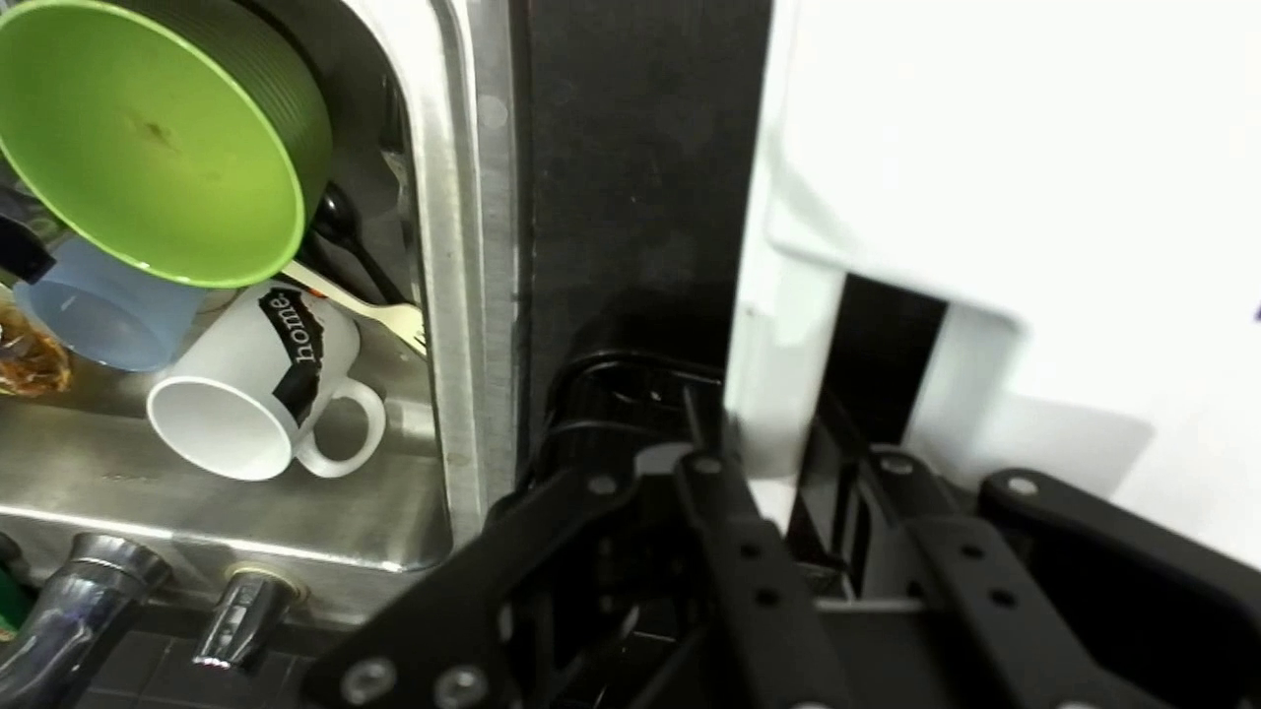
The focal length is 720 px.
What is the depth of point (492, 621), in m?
0.088
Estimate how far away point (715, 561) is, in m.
0.093
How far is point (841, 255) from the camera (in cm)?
12.3
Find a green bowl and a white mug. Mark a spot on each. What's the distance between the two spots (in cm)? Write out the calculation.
Green bowl: at (147, 147), depth ≈ 36.3 cm
White mug: at (251, 383), depth ≈ 41.4 cm
Difference in the image plane ≈ 12.3 cm
Depth difference = 41.4 - 36.3 = 5.1 cm
Total distance = sqrt(difference in the image plane^2 + depth difference^2) = sqrt(12.3^2 + 5.1^2) = 13.3 cm
